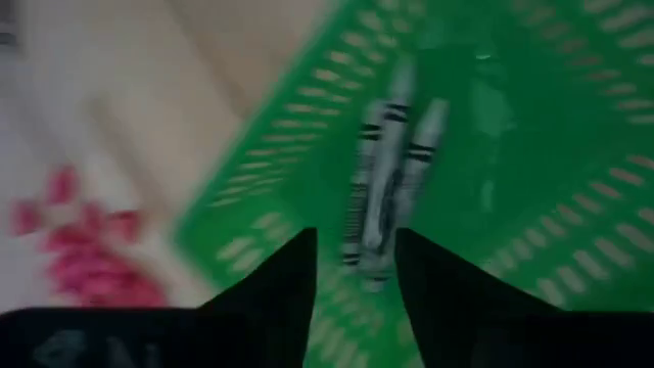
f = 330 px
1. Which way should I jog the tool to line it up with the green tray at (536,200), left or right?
right
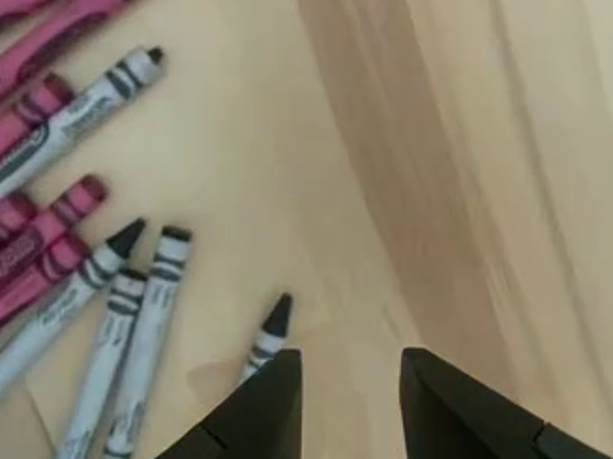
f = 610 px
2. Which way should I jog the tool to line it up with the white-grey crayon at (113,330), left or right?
left
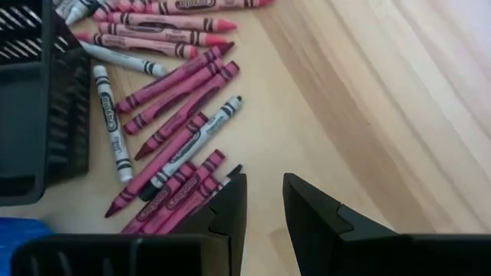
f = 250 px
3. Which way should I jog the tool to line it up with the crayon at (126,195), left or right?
left
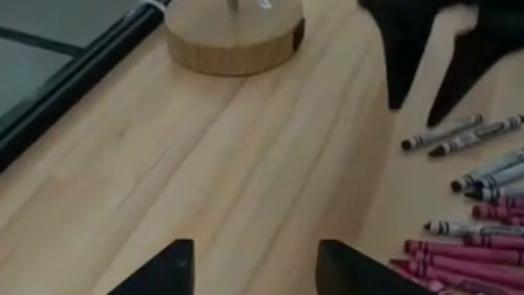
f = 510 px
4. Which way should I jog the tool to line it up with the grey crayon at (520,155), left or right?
right
